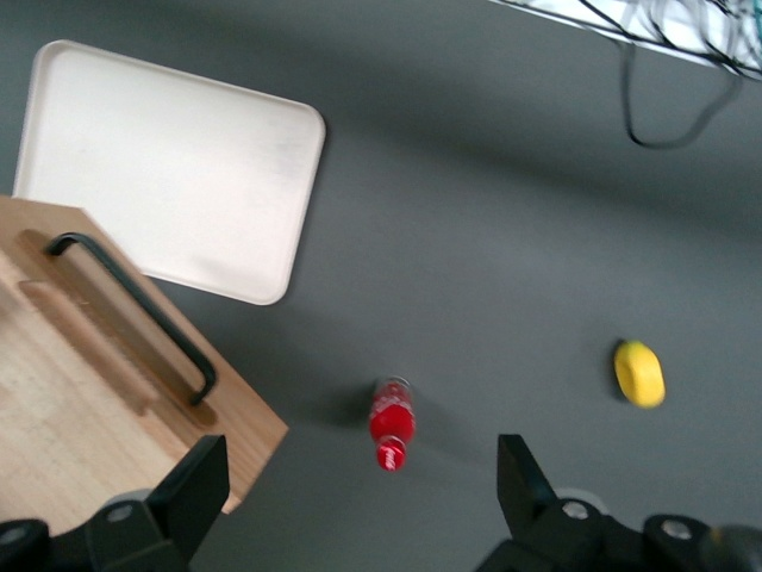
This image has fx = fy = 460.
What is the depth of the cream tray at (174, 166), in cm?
60.8
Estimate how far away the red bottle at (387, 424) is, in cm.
52.0
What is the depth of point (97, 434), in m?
0.402
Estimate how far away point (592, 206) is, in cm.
60.6
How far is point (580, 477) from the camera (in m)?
0.647
